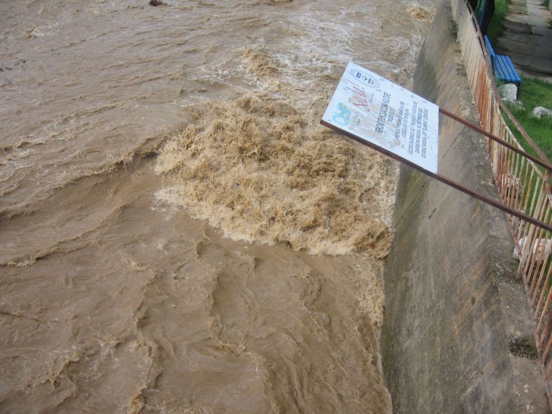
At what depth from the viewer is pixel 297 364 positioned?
16.6ft

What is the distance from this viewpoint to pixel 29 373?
4.68m

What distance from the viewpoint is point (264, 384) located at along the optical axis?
4773 mm

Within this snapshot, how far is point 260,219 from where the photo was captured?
22.9ft

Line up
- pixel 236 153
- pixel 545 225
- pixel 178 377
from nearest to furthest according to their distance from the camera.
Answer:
1. pixel 545 225
2. pixel 178 377
3. pixel 236 153

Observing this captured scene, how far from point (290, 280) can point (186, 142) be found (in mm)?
3527

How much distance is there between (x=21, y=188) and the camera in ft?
23.1

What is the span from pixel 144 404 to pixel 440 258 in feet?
11.2

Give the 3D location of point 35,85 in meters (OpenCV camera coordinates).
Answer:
(-4.95, -2.49, 9.51)

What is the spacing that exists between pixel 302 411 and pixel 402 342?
52.4 inches

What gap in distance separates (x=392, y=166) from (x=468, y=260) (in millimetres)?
4389

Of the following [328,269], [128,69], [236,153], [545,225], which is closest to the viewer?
[545,225]

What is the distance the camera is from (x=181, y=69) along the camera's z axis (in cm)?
1062

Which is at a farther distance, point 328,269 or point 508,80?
point 508,80

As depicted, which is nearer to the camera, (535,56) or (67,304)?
(67,304)

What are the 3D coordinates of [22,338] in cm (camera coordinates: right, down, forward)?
(-276, 143, 504)

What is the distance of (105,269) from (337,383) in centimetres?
322

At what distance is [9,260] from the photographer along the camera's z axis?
19.3ft

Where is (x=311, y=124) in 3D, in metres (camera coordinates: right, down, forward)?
(0.71, -1.66, 9.25)

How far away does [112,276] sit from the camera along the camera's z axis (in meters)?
5.87

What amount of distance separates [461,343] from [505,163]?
2.07 metres

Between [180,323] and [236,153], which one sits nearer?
[180,323]

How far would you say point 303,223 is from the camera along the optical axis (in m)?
6.88
